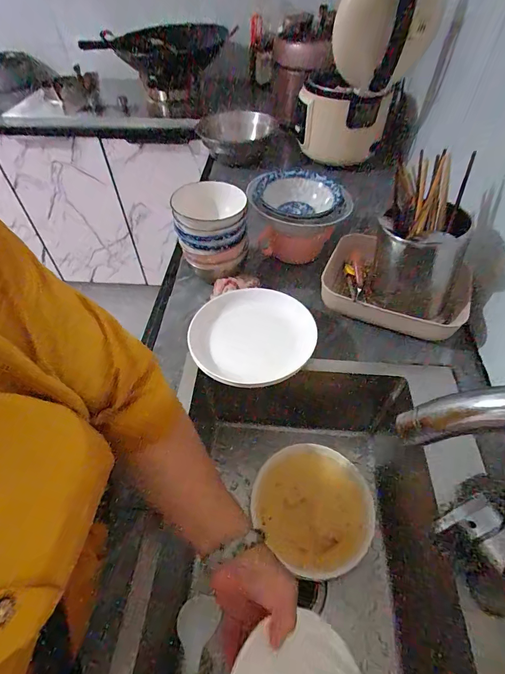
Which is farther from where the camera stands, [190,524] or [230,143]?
[230,143]

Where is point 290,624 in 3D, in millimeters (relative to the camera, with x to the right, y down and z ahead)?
(36, 278, 335)

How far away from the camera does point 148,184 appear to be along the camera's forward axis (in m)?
1.28

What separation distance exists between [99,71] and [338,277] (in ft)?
3.73

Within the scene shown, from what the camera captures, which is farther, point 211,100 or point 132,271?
point 132,271

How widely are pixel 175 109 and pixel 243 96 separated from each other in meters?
0.27

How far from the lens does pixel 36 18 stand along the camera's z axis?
3.666 ft

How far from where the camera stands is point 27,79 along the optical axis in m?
1.20

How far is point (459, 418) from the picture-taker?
0.602 feet

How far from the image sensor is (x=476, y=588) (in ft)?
1.18

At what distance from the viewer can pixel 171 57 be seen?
103.5 centimetres

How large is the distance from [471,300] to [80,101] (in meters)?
1.35

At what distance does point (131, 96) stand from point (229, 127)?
0.50 meters

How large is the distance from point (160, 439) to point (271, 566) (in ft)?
0.56

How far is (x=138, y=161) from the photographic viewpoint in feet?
3.98

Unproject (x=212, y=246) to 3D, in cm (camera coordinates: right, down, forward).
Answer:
(-6.7, -15.3, 58.5)

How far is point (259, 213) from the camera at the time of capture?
605 millimetres

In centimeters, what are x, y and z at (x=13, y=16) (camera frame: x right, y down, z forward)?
(-78.5, -104.9, 113.4)

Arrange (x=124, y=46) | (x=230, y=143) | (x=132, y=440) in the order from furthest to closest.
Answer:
(x=124, y=46) → (x=230, y=143) → (x=132, y=440)

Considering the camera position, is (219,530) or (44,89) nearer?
(219,530)

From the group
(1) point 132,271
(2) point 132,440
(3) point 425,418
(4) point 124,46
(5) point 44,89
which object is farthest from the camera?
(1) point 132,271

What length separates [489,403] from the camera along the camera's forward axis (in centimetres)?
17.2

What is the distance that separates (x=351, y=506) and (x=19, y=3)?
1.72 meters
